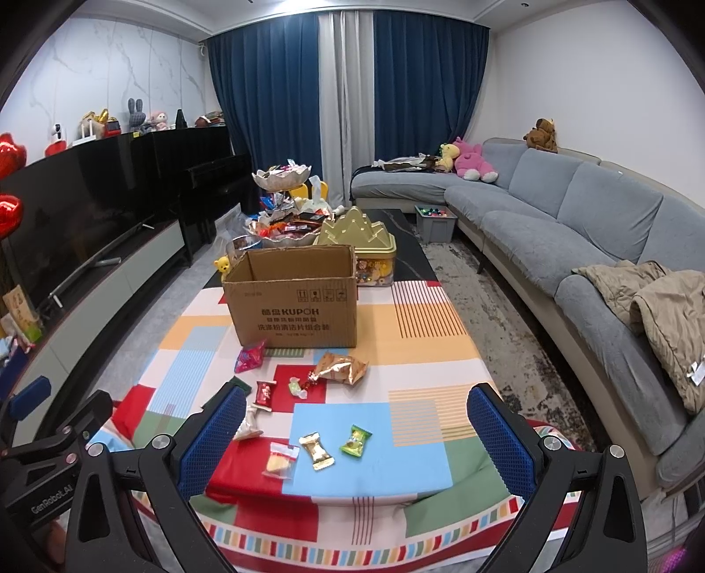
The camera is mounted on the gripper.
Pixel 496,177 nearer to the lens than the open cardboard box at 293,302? No
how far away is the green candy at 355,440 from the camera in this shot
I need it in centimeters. Its depth is about 34.0 centimeters.
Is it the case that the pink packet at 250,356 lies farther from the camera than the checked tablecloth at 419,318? No
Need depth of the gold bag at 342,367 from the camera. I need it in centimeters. Around 42.2 centimeters.
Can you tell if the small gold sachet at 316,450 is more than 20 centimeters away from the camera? Yes
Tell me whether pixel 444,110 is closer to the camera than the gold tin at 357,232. No
